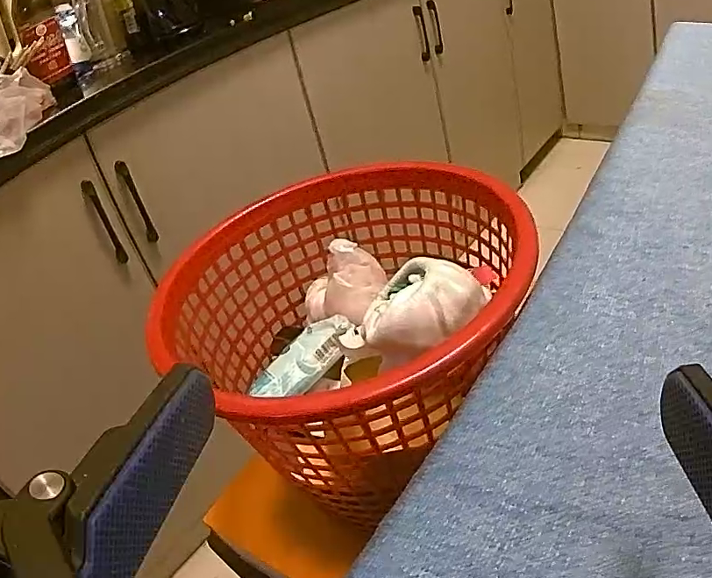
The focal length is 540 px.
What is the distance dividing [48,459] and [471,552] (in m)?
0.743

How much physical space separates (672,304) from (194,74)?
71.1 cm

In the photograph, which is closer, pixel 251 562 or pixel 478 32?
pixel 251 562

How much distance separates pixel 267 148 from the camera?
0.851m

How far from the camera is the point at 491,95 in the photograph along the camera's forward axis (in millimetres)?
1362

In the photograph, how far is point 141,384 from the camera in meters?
0.777

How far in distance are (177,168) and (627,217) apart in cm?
64.9

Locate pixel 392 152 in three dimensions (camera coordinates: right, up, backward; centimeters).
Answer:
(7.4, 28.6, -110.3)

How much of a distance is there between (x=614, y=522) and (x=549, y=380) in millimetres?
61

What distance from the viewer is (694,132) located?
0.941 feet

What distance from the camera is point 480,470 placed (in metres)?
0.162

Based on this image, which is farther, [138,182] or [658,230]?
[138,182]

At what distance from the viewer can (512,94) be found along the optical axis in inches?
56.95

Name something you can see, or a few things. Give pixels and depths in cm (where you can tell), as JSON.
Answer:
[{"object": "black counter", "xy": [230, 41], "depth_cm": 73.1}, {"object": "red mesh basket", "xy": [230, 295]}]

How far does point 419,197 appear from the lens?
0.337 meters

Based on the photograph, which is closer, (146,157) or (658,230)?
(658,230)

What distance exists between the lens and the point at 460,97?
49.12 inches

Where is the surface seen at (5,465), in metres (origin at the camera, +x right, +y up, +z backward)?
(-0.502, -0.265, -0.618)
